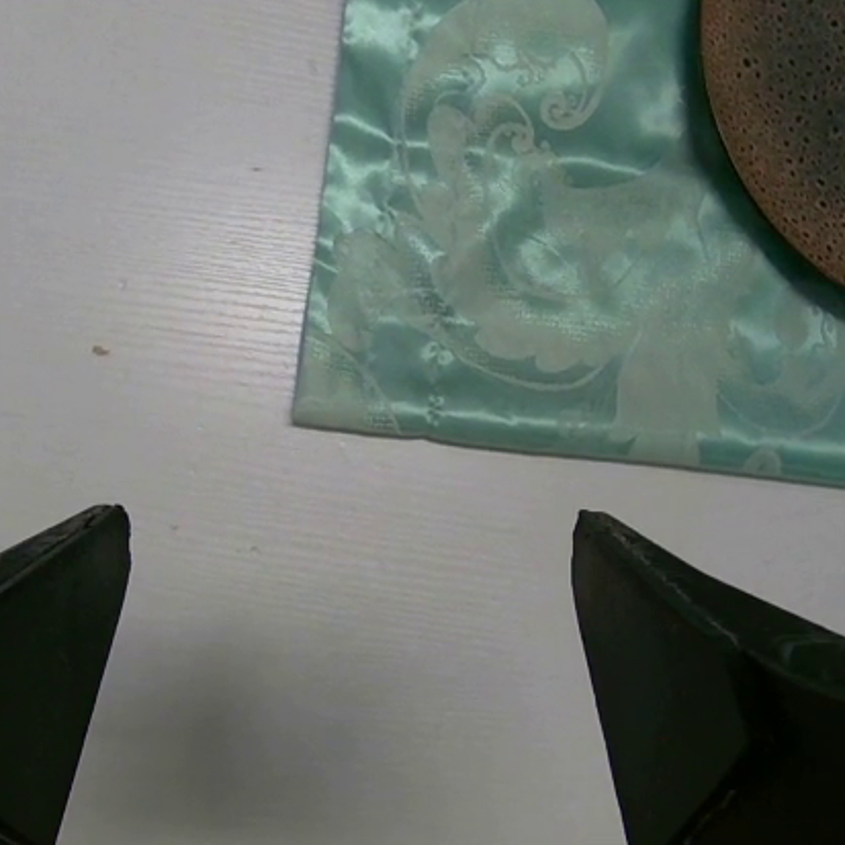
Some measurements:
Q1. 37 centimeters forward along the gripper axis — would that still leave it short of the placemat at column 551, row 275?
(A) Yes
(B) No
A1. B

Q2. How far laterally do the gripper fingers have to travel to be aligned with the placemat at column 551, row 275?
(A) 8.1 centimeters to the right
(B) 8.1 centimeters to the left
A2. A

